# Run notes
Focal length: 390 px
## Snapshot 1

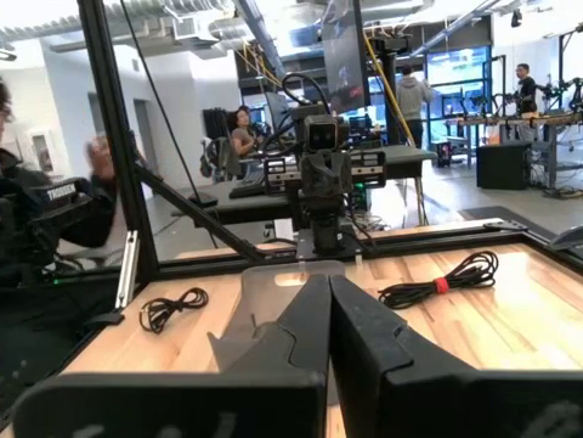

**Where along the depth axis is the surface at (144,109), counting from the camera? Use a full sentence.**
The camera's distance to the surface at (144,109) comes out to 14.2 ft.

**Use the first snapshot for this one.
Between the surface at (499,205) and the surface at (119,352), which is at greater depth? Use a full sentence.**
Checking the surface at (499,205) against the surface at (119,352), the farther from the camera turns out to be the surface at (499,205).

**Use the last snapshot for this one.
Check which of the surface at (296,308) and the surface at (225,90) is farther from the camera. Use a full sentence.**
From the camera's viewpoint, the farther of the surface at (296,308) and the surface at (225,90) is the surface at (225,90).

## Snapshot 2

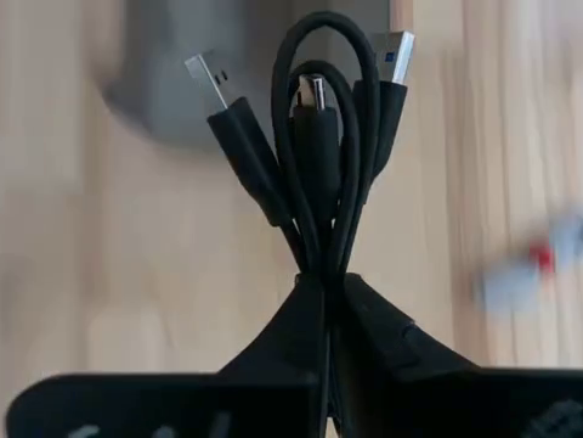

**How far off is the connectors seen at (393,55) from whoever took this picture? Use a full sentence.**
The scene depth at the connectors seen at (393,55) is 0.4 ft.

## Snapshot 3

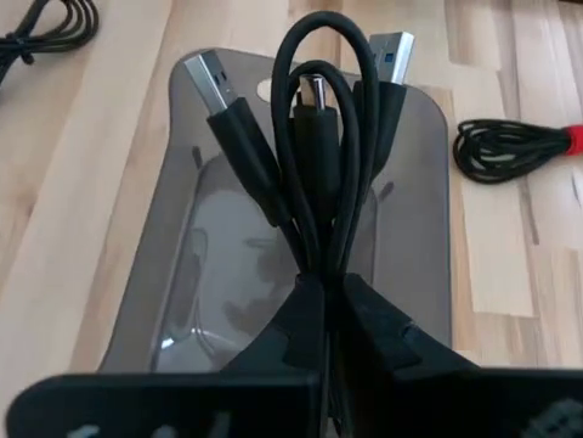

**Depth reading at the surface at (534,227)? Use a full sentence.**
Along the camera's viewing axis, the surface at (534,227) is 0.9 ft out.

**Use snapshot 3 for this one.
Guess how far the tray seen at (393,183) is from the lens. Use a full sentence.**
The tray seen at (393,183) is at a depth of 0.9 ft.

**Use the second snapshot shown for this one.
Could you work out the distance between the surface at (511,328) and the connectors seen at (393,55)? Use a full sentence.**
The direct distance between the surface at (511,328) and the connectors seen at (393,55) works out to 0.8 ft.

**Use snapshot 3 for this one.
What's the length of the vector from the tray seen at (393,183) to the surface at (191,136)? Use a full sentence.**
The real-world distance between the tray seen at (393,183) and the surface at (191,136) is approximately 0.5 ft.

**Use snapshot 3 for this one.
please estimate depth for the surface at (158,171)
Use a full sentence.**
The range from the camera to the surface at (158,171) is 0.8 ft.

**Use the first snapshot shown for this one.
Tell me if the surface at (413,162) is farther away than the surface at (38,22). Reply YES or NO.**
NO

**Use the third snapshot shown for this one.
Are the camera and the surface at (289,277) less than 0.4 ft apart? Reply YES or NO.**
NO

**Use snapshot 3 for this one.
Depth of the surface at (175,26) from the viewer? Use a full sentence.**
Relative to the camera, the surface at (175,26) sits at a depth of 1.0 ft.

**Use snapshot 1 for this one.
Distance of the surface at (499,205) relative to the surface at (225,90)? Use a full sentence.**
The direct distance between the surface at (225,90) and the surface at (499,205) works out to 10.5 ft.

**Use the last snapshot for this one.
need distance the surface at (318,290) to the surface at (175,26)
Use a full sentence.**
Between the surface at (318,290) and the surface at (175,26), the distance is 0.9 ft.

